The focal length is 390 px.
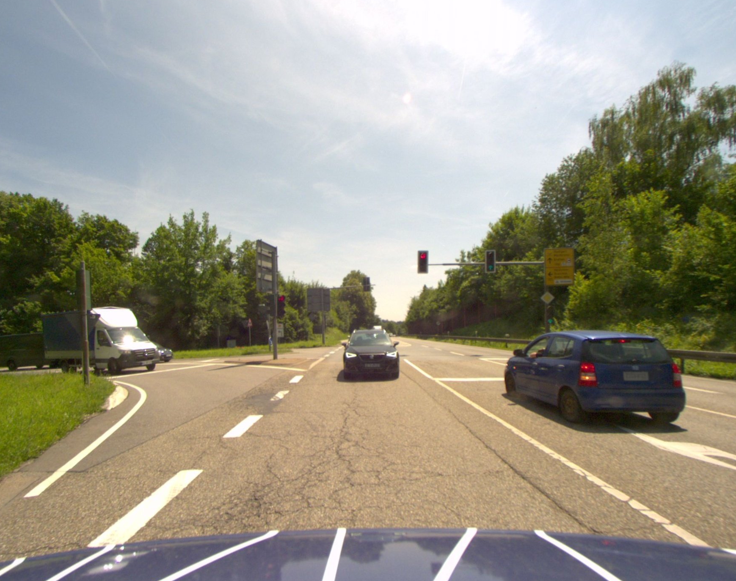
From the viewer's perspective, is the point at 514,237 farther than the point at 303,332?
No

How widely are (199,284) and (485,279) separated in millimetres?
35023

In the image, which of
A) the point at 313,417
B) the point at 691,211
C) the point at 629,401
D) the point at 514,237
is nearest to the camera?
the point at 629,401

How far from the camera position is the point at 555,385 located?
6547mm

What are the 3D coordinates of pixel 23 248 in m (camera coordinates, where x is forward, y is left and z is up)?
(53.61, 50.09, 5.96)

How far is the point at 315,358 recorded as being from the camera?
2216cm

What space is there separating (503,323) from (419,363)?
26409 mm

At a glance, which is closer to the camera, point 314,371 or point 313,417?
point 313,417

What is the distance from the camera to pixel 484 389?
1022cm

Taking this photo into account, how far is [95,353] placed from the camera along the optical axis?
1702 cm

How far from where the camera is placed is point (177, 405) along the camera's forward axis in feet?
28.4

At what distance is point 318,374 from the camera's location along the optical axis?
45.5ft

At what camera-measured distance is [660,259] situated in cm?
2261

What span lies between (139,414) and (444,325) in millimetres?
56708

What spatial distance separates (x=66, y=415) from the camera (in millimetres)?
6924

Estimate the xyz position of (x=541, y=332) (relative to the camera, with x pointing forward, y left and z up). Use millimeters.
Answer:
(30498, -13251, -3447)

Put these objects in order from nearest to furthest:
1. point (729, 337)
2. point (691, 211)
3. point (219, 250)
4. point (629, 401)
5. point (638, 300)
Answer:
point (629, 401)
point (729, 337)
point (638, 300)
point (691, 211)
point (219, 250)

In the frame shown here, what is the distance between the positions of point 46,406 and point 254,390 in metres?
5.00

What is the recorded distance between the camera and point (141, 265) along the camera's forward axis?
4495 cm

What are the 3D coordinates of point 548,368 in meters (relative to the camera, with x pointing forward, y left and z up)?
(6.84, -3.12, -1.40)

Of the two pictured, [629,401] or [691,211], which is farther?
[691,211]

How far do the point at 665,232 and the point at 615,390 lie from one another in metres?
21.8

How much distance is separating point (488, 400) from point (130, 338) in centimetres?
1735
